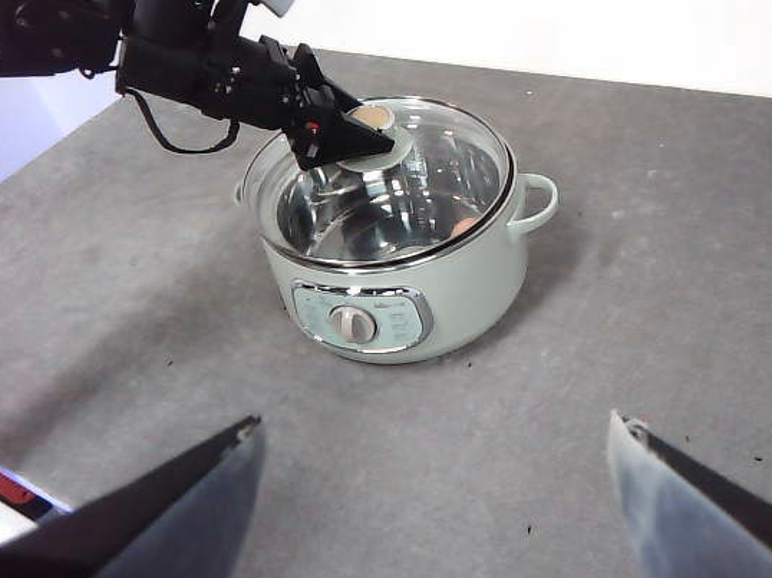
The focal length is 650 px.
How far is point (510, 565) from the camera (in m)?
0.470
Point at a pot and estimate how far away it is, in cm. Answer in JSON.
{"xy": [409, 301], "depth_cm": 52.0}
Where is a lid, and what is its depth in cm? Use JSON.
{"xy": [424, 167], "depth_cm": 65.0}
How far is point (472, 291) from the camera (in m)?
0.549
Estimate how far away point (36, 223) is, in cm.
83.7
